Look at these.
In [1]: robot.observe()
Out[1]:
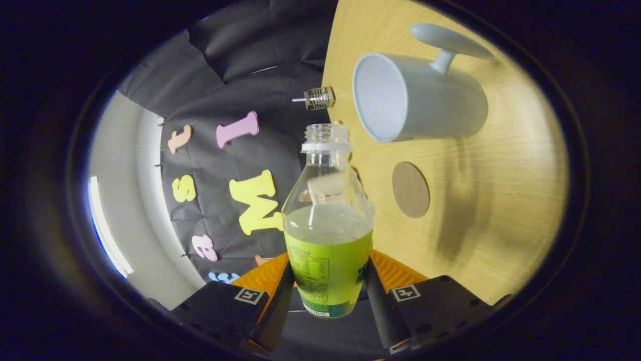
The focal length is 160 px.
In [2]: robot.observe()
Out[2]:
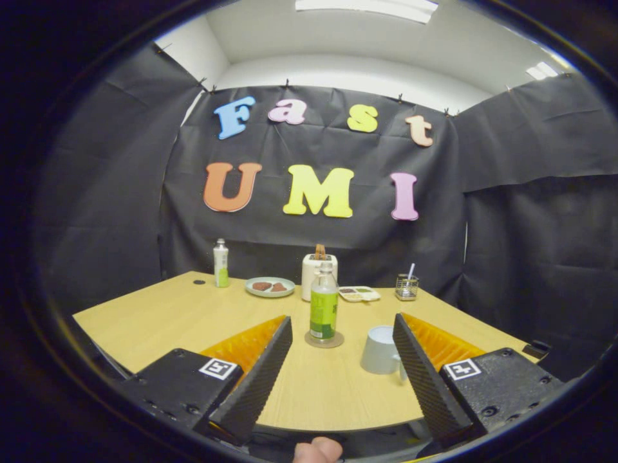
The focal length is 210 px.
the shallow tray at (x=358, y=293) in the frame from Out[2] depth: 74.9 centimeters
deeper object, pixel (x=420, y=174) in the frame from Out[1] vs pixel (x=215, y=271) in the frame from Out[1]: Pixel (x=215, y=271) in the frame from Out[1]
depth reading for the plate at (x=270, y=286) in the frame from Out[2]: 83.1 centimeters
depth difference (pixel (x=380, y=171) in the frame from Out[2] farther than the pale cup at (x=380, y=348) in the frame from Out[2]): 76.5 centimeters
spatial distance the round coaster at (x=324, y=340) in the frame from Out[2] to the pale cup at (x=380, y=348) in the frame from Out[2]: 16.5 centimeters
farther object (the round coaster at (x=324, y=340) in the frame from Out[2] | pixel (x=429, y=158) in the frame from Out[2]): Pixel (x=429, y=158) in the frame from Out[2]
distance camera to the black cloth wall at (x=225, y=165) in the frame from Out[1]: 78.9 centimeters
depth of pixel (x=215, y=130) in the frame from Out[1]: 74.9 centimeters
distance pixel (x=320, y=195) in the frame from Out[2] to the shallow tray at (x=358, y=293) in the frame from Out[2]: 57.9 centimeters
